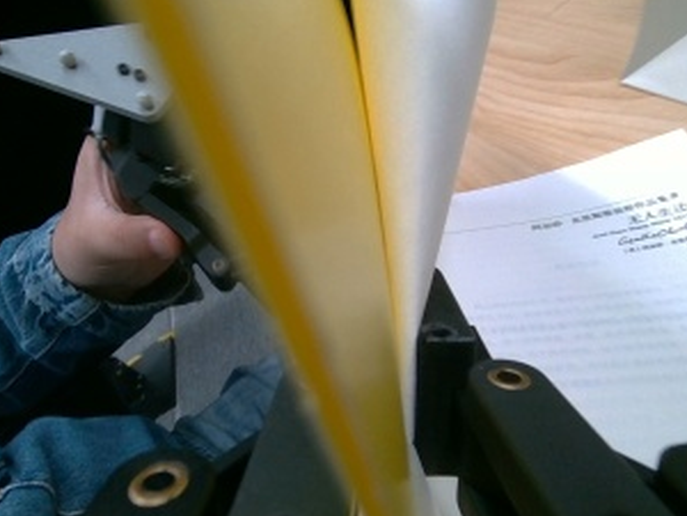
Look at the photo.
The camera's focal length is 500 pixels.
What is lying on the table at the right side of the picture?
A printed sheet of paper
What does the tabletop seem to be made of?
Light-coloured wood
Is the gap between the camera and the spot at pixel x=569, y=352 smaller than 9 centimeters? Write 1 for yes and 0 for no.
0
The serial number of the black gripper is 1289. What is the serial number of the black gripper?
The black gripper's serial number is 1289.
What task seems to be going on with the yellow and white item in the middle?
Gripping or handling it
